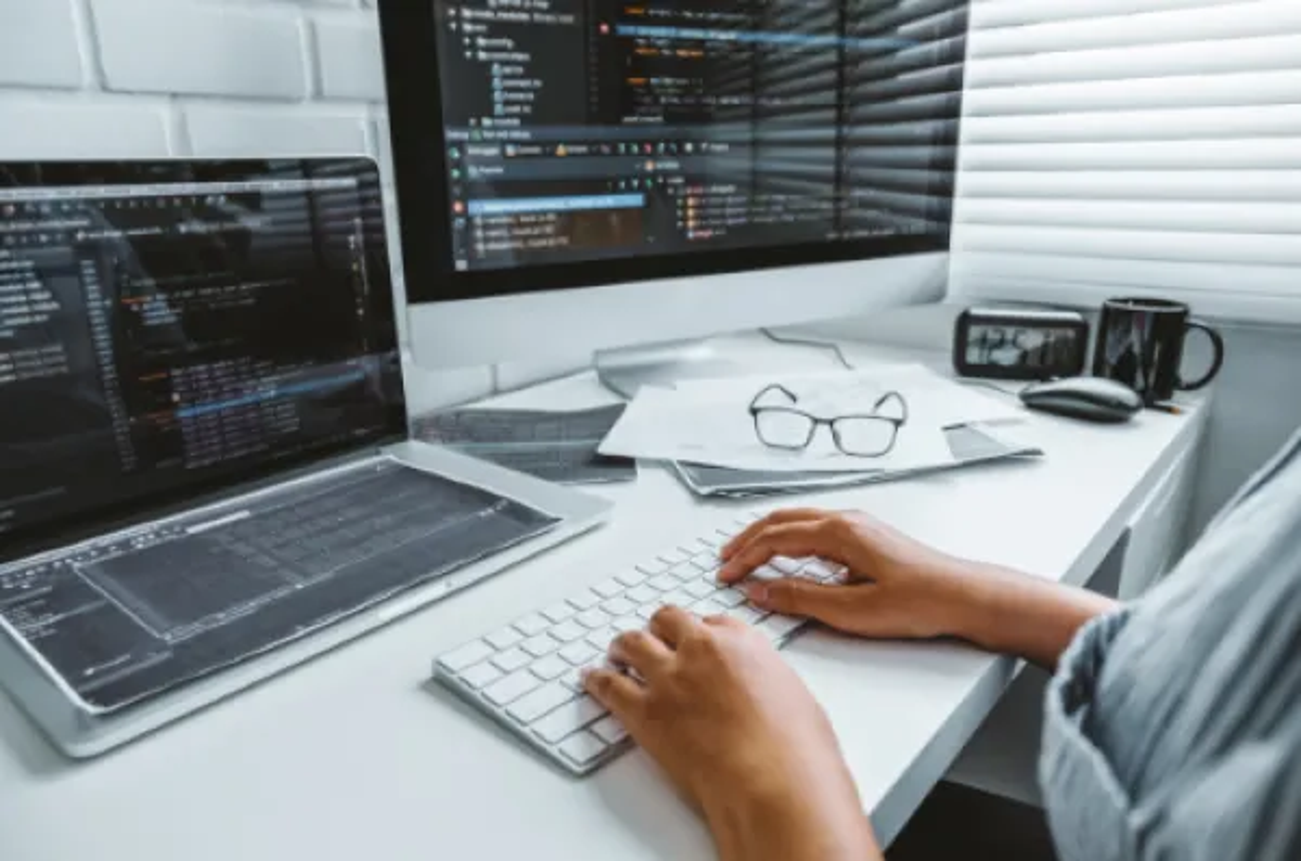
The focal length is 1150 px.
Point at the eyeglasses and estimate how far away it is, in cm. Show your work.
Location: (842, 428)
Opposite edges: (751, 415), (903, 426)
Span in the image = √((903 - 751)² + (426 - 415)²) = 152 px
True span ≈ 13.5 cm
Depth = focal length × true span / span in the image = 1150 × 13.5 / 152 = 102.1 cm
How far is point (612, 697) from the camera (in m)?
0.631
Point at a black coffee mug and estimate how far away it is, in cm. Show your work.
Location: (1150, 348)
Opposite edges: (1098, 332), (1224, 365)
Span in the image = √((1224 - 1098)² + (365 - 332)²) = 130 px
True span ≈ 12.7 cm
Depth = focal length × true span / span in the image = 1150 × 12.7 / 130 = 112.3 cm
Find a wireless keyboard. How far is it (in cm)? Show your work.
Location: (582, 640)
Opposite edges: (478, 705), (825, 562)
Span in the image = √((825 - 478)² + (705 - 562)²) = 375 px
True span ≈ 21.9 cm
Depth = focal length × true span / span in the image = 1150 × 21.9 / 375 = 67.2 cm
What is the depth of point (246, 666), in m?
0.658
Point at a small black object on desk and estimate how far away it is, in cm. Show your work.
Location: (1085, 400)
Opposite edges: (1022, 395), (1141, 404)
Span in the image = √((1141 - 1022)² + (404 - 395)²) = 119 px
True span ≈ 11.1 cm
Depth = focal length × true span / span in the image = 1150 × 11.1 / 119 = 107.3 cm
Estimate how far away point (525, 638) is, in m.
0.686
